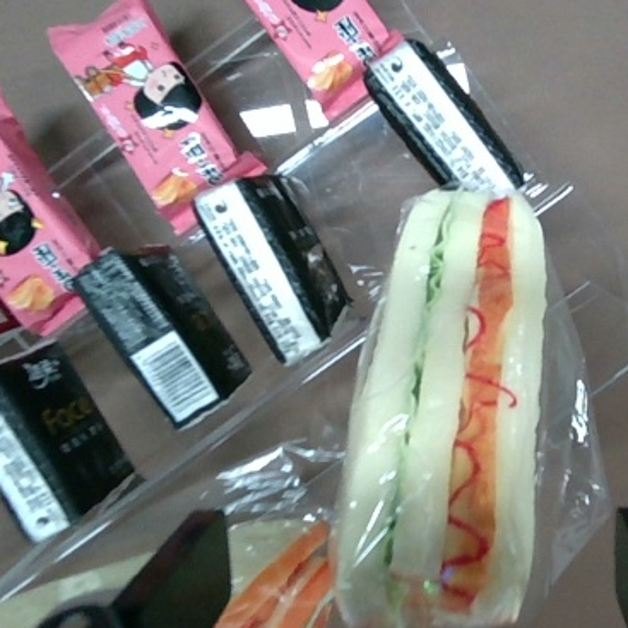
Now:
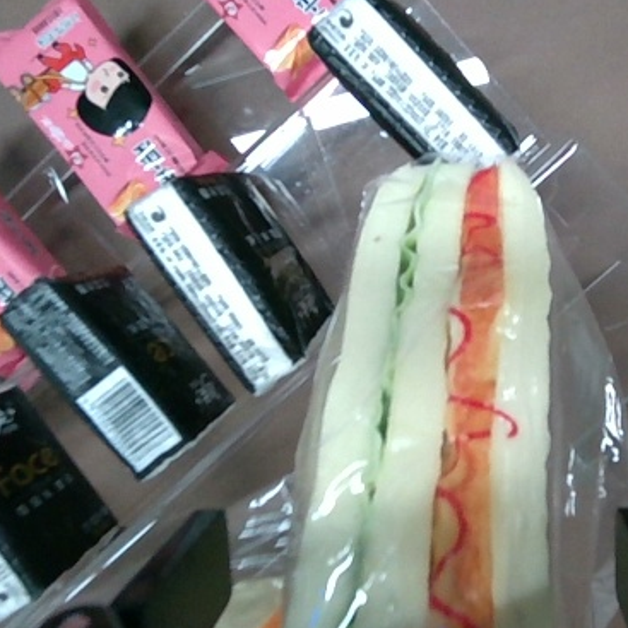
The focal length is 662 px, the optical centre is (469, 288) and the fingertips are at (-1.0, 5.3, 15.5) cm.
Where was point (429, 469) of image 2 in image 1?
[450, 425]
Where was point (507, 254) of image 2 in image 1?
[514, 269]
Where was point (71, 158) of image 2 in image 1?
[123, 144]
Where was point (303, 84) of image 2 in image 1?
[337, 103]
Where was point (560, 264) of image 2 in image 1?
[553, 280]
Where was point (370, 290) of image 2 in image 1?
[407, 287]
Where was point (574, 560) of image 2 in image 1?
[541, 517]
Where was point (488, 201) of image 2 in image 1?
[500, 225]
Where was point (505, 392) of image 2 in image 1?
[508, 374]
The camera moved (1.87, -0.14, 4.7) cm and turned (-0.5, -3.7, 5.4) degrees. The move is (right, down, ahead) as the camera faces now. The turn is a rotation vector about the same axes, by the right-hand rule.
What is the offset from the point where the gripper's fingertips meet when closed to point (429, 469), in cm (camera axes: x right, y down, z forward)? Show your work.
Match in image 1: (450, 425)
Lens distortion: small
Corrected for the turn = (450, 425) rotated by (0.5, 3.7, -5.4) degrees = (505, 418)
Disparity in x = 505 - 429 = 76 px
Pixels from centre = 505 - 469 = 36 px
Depth = (focal length × move right - pixels from centre × move ahead) / disparity = (662 × 1.87 - 36 × 4.7) / 76 = (1237.94 - 169.2) / 76 = 1068.74 / 76 = 14.1 cm
Right of the camera = (x - centre x) × depth / focal length = (429 - 469) × 14.1 / 662 = -0.9 cm
Down from the camera = (y - centre y) × depth / focal length = (469 - 288) × 14.1 / 662 = 3.9 cm
Offset = (right, down, depth) - fingertips = (-0.9, 3.9, 14.1) - (-1.0, 5.3, 15.5) = (0.1, -1.4, -1.4) cm
If I closed now, would that point be between the fingertips? maybe
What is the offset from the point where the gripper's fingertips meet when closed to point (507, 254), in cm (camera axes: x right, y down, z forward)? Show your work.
Match in image 1: (514, 269)
Lens distortion: small
Corrected for the turn = (514, 269) rotated by (0.5, 3.7, -5.4) degrees = (555, 257)
Disparity in x = 555 - 507 = 48 px
Pixels from centre = 555 - 469 = 86 px
Depth = (focal length × move right - pixels from centre × move ahead) / disparity = (662 × 1.87 - 86 × 4.7) / 48 = (1237.94 - 404.2) / 48 = 833.74 / 48 = 17.4 cm
Right of the camera = (x - centre x) × depth / focal length = (507 - 469) × 17.4 / 662 = 1.0 cm
Down from the camera = (y - centre y) × depth / focal length = (254 - 288) × 17.4 / 662 = -0.9 cm
Offset = (right, down, depth) - fingertips = (1.0, -0.9, 17.4) - (-1.0, 5.3, 15.5) = (2.0, -6.2, 1.9) cm
If I closed now, would that point be between the fingertips? no
